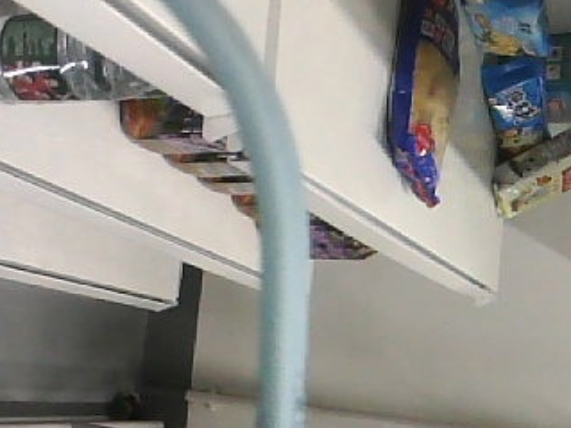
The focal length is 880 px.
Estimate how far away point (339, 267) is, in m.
1.630
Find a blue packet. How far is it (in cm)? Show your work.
Pixel: (516, 83)
Endpoints: (489, 109), (544, 105)
Apparent span = √((544 - 489)² + (109 - 105)²) = 55 px
True span ≈ 7.5 cm
Distance = focal length × true span / apparent span = 880 × 7.5 / 55 = 120.0 cm
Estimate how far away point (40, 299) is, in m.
1.490
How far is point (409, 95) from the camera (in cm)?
75.1
